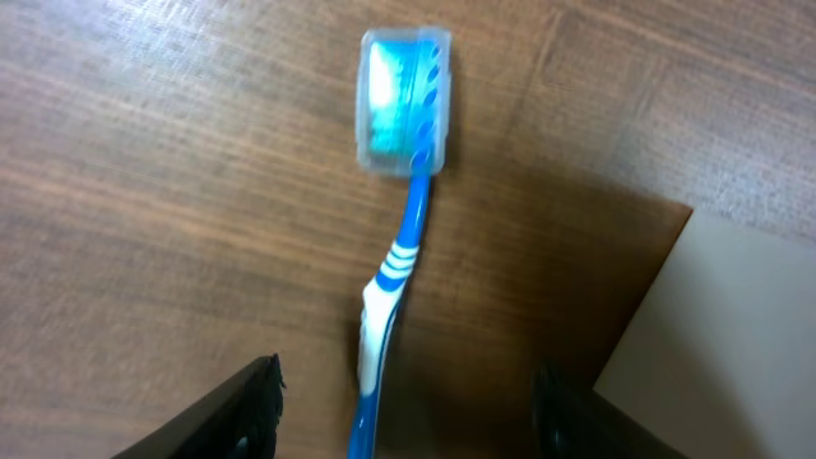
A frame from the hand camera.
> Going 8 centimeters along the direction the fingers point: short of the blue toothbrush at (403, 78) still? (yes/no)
No
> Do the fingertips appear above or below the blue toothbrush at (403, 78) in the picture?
Below
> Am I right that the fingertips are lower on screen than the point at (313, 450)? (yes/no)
No
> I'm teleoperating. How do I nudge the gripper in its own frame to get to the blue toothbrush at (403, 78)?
Left: 0.1 centimeters, up: 6.1 centimeters, forward: 4.0 centimeters
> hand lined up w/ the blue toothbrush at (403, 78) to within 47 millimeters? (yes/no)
No
